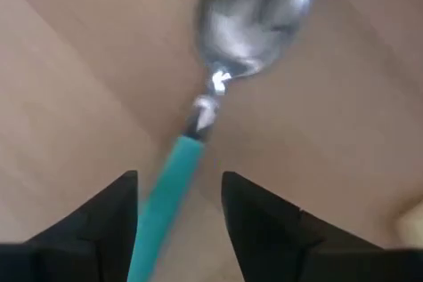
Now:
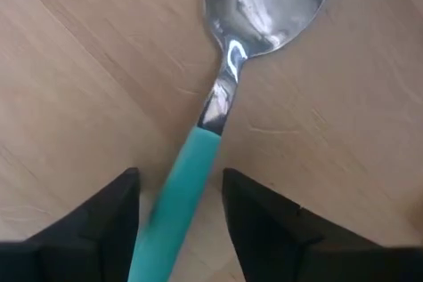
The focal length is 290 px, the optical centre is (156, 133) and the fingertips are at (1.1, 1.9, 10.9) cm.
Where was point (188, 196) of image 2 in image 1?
[174, 196]
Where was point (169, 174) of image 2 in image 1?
[160, 176]
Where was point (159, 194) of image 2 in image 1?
[151, 193]
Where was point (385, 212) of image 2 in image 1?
[358, 215]
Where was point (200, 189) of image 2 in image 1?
[184, 189]
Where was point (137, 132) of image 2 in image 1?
[132, 140]
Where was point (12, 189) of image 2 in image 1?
[27, 194]
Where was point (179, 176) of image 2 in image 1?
[167, 178]
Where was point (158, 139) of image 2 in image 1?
[150, 146]
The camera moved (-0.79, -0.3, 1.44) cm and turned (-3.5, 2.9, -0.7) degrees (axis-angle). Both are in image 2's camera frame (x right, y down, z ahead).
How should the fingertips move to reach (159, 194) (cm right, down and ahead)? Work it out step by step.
In image 1: (151, 193)
Lens distortion: small
With the camera's turn undone = (151, 193) rotated by (3.5, -2.9, 0.7) degrees = (136, 175)
Parallax in x = 136 − 159 = -23 px
Pixels from centre = 136 − 156 = -20 px
Depth = (focal length × move right − pixels from centre × move ahead) / parallax = (290 × (-0.79) − (-20) × 1.44) / (-23) = (-229.1 − (-28.8)) / (-23) = -200.3 / (-23) = 8.7 cm
Right of the camera = (x − centre x) × depth / focal length = (159 − 156) × 8.7 / 290 = 0.1 cm
Down from the camera = (y − centre y) × depth / focal length = (194 − 133) × 8.7 / 290 = 1.8 cm
Offset = (right, down, depth) − fingertips = (0.1, 1.8, 8.7) − (1.1, 1.9, 10.9) = (-1.0, -0.1, -2.2) cm
Between the fingers? yes
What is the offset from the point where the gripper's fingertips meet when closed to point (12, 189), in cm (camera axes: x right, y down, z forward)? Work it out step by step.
In image 1: (27, 194)
Lens distortion: small
With the camera's turn undone = (27, 194) rotated by (3.5, -2.9, 0.7) degrees = (10, 175)
Parallax in y = 175 − 189 = -14 px
Pixels from centre = 175 − 133 = 42 px
Depth = (focal length × move down − pixels from centre × move ahead) / parallax = (290 × (-0.3) − 42 × 1.44) / (-14) = (-87 − 60.48) / (-14) = -147.48 / (-14) = 10.5 cm
Right of the camera = (x − centre x) × depth / focal length = (12 − 156) × 10.5 / 290 = -5.2 cm
Down from the camera = (y − centre y) × depth / focal length = (189 − 133) × 10.5 / 290 = 2.0 cm
Offset = (right, down, depth) − fingertips = (-5.2, 2.0, 10.5) − (1.1, 1.9, 10.9) = (-6.3, 0.1, -0.4) cm
Between the fingers? no
